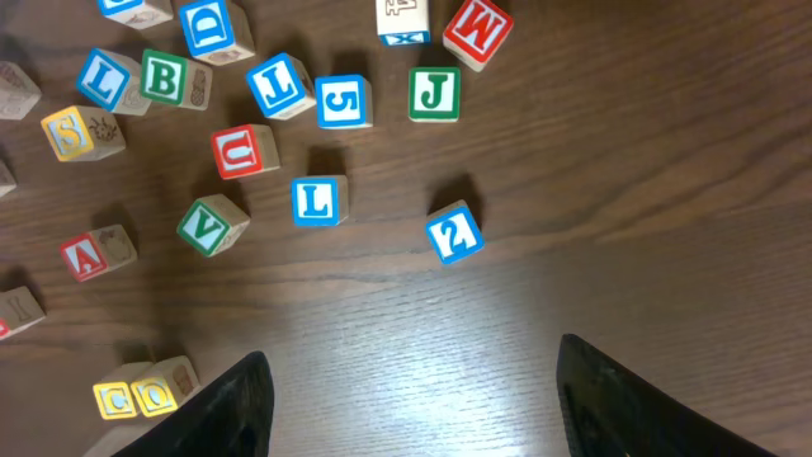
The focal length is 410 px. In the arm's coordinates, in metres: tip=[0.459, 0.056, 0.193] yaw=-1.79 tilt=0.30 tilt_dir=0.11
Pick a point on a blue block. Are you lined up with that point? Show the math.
Blue block: at (452, 230)
Spot straight below the gripper: (430, 243)
Gap right in the image: about 0.014 m
Gap up in the image: about 0.009 m
Image right, in the arm's axes = (cos(yaw), sin(yaw)) = (cos(-1.79), sin(-1.79)) = (-0.217, -0.976)
Image up, in the arm's axes = (-sin(yaw), cos(yaw)) = (0.976, -0.217)
Move = gap right * image right + gap up * image up = 0.014 * (-0.217, -0.976) + 0.009 * (0.976, -0.217) = (0.006, -0.016) m
Target = tip + move = (0.459, 0.056) + (0.006, -0.016) = (0.465, 0.040) m
Distance to move = sqrt(0.006^2 + (-0.016)^2) = 0.017 m
Lined up (within 0.02 m)? 0.017 < 0.02, so yes
